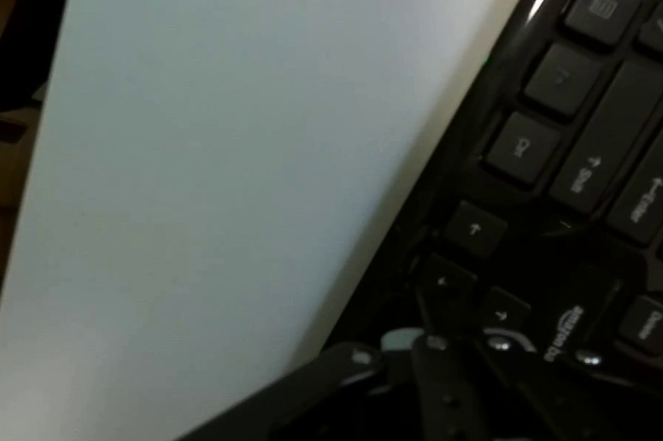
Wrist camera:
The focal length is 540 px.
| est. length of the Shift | 4.6cm |
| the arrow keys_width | 1.7cm |
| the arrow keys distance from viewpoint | 17.0cm |
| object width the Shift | 1.4cm |
